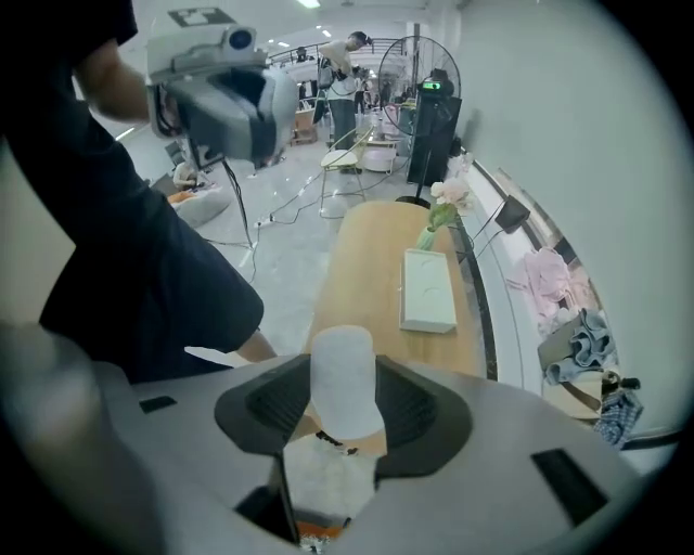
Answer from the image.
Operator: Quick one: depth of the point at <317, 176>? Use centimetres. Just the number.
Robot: 205.3
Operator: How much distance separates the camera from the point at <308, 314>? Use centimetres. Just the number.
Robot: 101.0
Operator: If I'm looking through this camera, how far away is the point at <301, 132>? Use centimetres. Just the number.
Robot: 297.2
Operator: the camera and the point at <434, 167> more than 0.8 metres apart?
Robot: yes
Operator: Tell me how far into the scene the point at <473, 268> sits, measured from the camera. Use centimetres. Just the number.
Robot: 104.0
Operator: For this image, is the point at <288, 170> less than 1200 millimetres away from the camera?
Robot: no
